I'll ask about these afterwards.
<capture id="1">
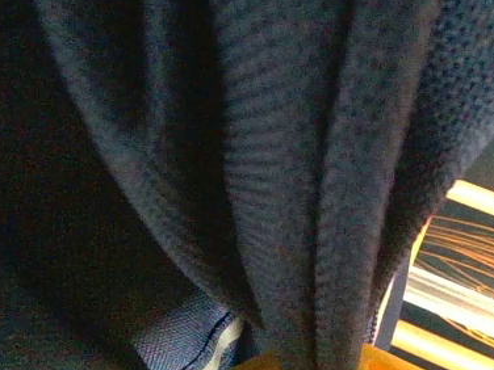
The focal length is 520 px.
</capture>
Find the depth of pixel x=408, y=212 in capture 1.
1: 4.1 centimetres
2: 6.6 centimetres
2
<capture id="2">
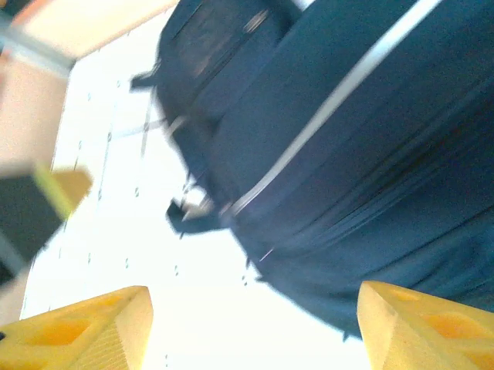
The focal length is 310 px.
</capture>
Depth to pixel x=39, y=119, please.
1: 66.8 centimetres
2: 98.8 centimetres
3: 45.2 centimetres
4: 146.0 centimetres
1
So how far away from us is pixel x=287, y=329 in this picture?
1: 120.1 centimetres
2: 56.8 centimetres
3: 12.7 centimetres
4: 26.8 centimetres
4
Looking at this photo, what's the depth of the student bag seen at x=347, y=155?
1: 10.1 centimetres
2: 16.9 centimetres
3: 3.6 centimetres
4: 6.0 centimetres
2
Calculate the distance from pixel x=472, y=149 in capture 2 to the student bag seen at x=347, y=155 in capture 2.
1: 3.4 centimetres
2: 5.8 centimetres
2
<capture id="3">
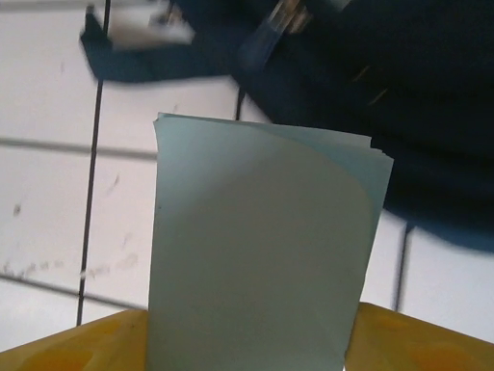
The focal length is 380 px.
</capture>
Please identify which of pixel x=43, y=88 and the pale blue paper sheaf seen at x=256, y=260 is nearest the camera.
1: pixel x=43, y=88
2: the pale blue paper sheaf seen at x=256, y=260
2
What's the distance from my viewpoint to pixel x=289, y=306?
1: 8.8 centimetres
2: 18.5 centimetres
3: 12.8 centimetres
1
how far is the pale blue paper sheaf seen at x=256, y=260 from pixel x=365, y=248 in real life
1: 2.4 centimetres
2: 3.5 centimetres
1
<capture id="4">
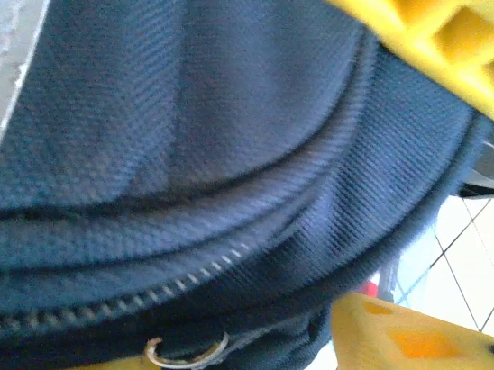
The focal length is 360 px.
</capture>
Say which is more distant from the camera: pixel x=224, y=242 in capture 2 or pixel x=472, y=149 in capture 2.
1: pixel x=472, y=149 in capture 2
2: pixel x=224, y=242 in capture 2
2
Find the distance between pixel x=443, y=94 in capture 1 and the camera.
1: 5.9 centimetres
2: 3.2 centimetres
1
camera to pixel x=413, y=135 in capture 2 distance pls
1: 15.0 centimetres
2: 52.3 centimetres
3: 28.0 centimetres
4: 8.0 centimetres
1
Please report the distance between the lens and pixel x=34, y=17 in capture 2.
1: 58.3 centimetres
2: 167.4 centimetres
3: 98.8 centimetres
1
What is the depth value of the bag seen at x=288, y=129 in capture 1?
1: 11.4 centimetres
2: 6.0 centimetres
2
